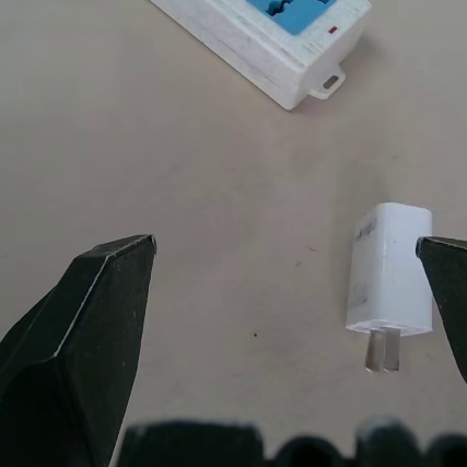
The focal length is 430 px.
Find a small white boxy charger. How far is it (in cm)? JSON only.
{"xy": [390, 303], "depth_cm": 15.2}
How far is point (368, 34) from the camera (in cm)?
24.2
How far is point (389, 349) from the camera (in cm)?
17.0
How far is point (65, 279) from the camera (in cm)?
7.1
